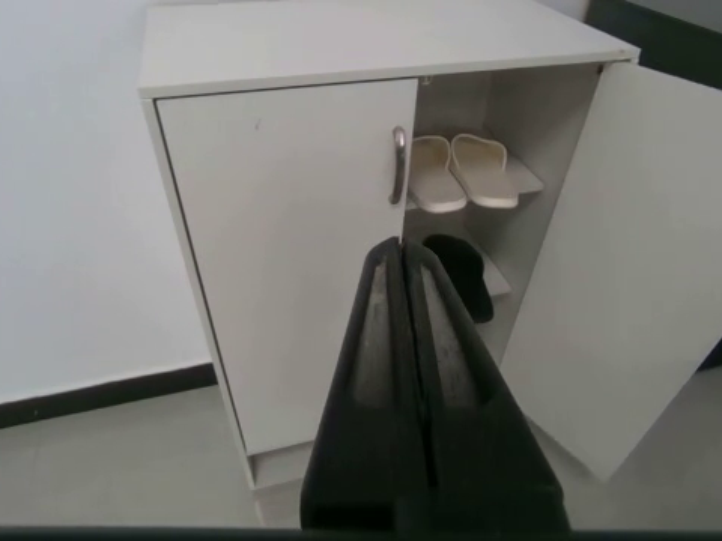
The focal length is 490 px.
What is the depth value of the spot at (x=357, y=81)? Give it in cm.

42.1 centimeters

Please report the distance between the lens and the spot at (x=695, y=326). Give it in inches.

23.2 inches

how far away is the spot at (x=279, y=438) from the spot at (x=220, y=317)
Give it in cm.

29.6 centimeters

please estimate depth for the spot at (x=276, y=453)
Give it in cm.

89.7 centimeters

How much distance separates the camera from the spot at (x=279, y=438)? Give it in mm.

750 millimeters

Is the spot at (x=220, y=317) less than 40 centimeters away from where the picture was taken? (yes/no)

No

